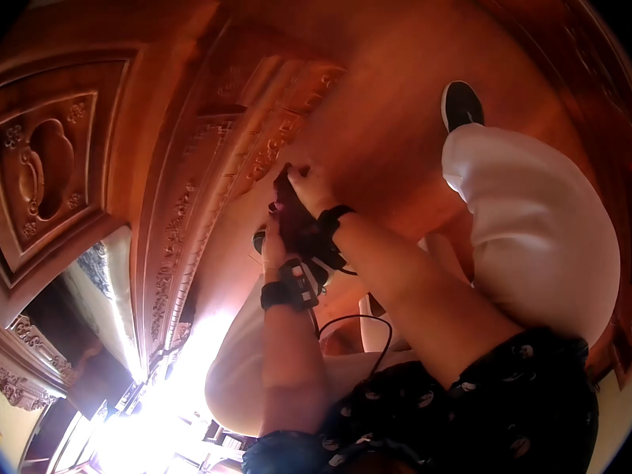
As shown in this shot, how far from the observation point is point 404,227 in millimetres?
539

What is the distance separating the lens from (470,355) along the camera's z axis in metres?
0.13

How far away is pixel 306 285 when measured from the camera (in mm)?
327

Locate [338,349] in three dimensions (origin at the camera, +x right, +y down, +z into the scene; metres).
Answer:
(0.071, 0.353, 0.705)

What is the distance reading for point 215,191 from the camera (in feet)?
1.20

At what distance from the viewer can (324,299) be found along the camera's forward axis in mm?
717

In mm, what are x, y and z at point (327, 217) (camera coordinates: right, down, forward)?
(17, -27, 341)

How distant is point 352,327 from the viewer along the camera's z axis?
80.2cm

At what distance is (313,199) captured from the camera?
0.37 m

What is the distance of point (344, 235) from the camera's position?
0.32 metres

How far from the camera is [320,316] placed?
72.7 centimetres

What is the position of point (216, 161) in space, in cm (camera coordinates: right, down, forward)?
(-14.3, -10.9, 31.8)
